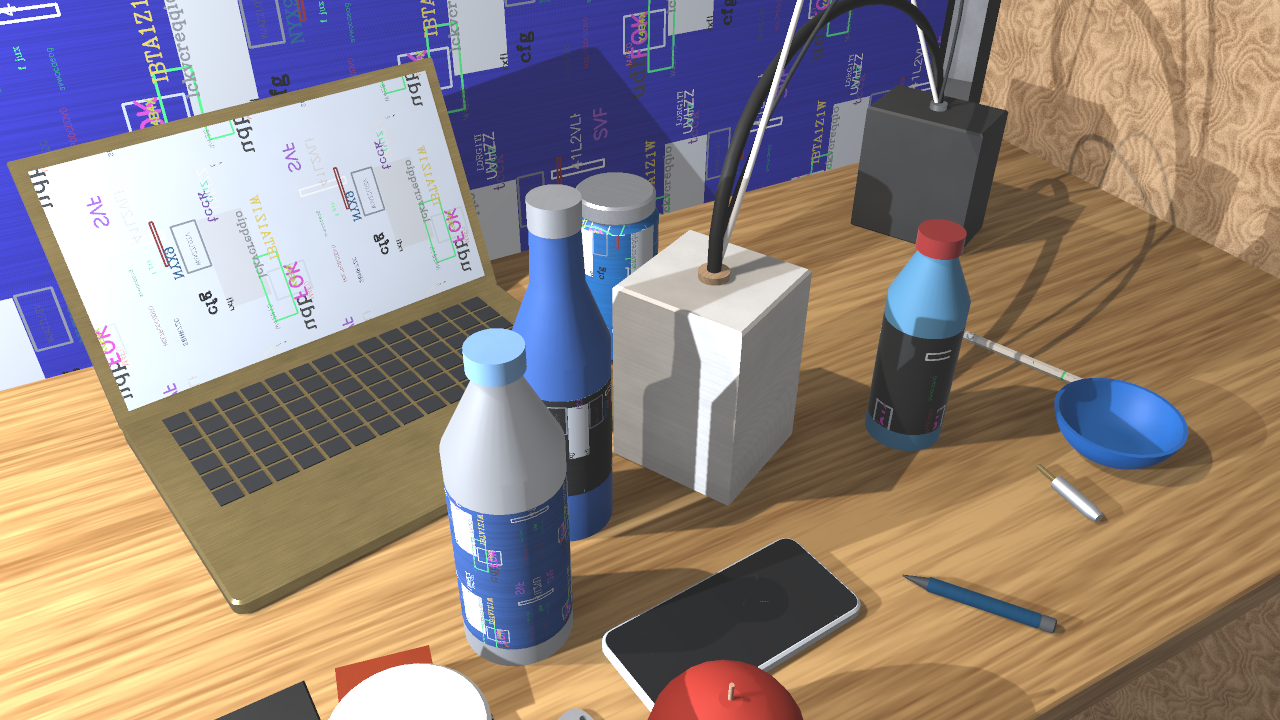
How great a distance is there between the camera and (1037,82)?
1108mm

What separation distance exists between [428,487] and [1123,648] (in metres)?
0.438

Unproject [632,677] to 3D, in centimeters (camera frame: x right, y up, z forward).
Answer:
(-0.4, -17.6, 57.6)

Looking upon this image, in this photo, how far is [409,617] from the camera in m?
0.619

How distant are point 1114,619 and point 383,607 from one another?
17.22 inches

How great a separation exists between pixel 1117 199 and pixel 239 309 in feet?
2.763

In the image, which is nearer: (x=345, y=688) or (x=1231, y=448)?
(x=345, y=688)

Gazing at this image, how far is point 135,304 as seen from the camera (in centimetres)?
73.3

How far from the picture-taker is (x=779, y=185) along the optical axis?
3.532 feet

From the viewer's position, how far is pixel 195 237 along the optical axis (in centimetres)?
75.0

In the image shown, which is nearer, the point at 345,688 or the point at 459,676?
the point at 459,676

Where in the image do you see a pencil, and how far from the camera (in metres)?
[1020, 357], 0.826 metres

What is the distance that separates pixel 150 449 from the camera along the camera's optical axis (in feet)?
2.361

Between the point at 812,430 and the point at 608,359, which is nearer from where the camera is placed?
the point at 608,359

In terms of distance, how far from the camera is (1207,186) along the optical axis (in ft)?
3.189

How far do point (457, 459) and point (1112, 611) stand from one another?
40.4 cm

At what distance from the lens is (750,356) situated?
0.634 metres

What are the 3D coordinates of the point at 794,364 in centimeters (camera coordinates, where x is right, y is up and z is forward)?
(10.5, -0.3, 70.7)
